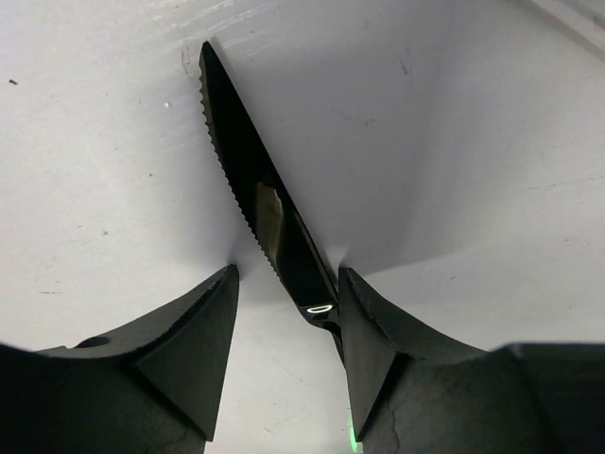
> Work out how far point (487, 295) is from the camera's viewpoint. In cm, please. Roughly is fine.
16 cm.
> Work out how far point (302, 65) is from the camera's viewpoint. In cm, please. Roughly is fine.
9 cm.
> Work out how far point (84, 59) is from the camera's viewpoint. In cm, please. Roughly is fine.
9 cm.
> Work out how far point (287, 209) is from the camera's viewpoint. In cm, please. Roughly is fine.
12 cm.
